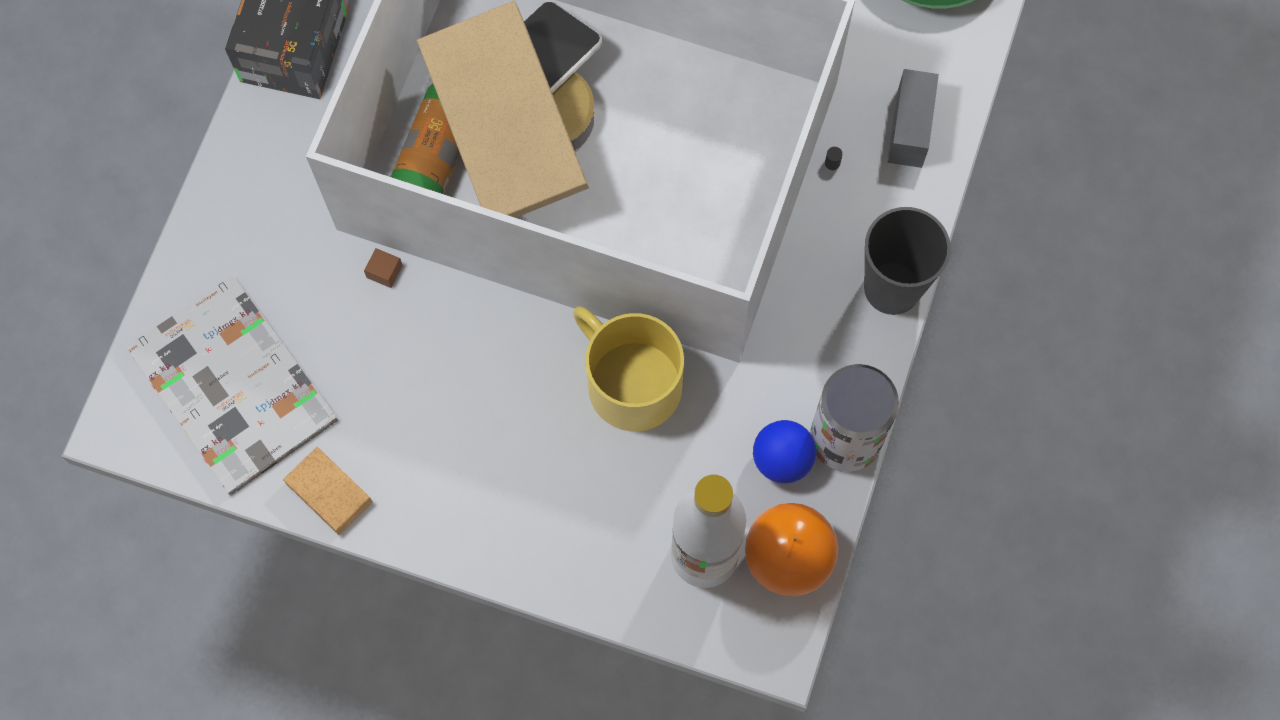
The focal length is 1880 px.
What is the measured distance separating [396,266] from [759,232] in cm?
34.1

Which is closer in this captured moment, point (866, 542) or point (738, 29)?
point (738, 29)

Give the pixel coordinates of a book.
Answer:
[231, 385]

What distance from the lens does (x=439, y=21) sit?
6.033 ft

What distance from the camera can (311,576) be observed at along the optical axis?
2.464 meters

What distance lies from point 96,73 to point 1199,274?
1576 mm

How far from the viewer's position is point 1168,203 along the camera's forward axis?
8.603ft

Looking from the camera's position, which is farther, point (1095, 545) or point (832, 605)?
point (1095, 545)

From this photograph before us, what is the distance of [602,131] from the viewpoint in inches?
70.97

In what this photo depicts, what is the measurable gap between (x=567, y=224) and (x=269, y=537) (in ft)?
2.946

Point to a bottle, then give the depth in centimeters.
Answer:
(708, 533), 151.2 centimeters

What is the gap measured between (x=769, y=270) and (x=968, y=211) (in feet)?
3.160

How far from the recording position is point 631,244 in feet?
5.798

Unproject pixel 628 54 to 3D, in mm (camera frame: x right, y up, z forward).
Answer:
(-11, 297, 1827)

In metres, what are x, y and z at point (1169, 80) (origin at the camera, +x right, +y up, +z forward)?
(0.754, 0.398, 2.680)

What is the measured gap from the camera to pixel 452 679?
95.38 inches

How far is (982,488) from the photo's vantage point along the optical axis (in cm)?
249.8

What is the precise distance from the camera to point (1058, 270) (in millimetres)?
2592

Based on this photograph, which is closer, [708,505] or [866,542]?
[708,505]
